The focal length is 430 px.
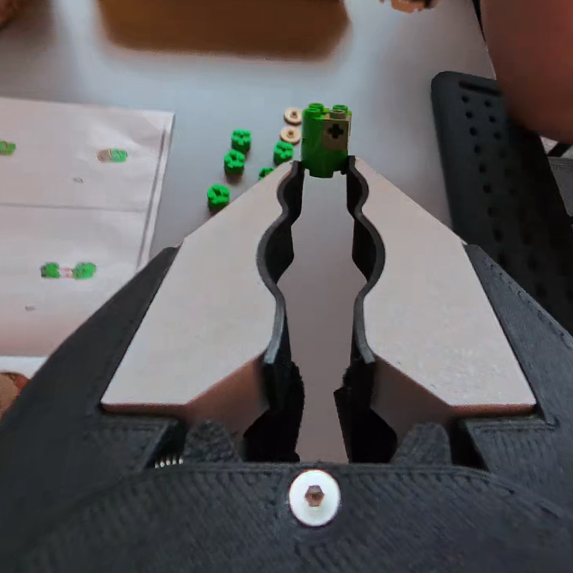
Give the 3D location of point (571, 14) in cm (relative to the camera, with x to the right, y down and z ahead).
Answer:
(19.7, -18.7, 24.4)

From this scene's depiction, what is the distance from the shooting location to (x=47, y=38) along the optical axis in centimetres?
35.6

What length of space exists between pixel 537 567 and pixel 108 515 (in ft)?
0.155

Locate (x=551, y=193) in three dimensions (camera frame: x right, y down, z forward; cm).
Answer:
(22.3, -7.9, 32.8)

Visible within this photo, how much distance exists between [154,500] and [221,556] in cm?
1.0

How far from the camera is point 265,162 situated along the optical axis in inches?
13.08

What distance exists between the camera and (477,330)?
0.247 feet

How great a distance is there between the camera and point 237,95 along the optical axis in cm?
35.7

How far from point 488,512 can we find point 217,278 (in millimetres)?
59

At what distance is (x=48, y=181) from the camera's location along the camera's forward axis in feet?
0.997

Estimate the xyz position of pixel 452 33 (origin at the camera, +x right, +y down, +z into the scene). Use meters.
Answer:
(0.196, -0.298, 0.435)

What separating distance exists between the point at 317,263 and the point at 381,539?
10.09 inches

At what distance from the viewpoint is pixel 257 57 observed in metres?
0.379

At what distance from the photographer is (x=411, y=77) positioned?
0.394 m

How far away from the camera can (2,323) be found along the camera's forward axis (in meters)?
0.264

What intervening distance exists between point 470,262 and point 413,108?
0.345 meters

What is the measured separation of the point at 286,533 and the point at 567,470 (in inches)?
1.47

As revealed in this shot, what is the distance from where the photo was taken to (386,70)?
0.394 m
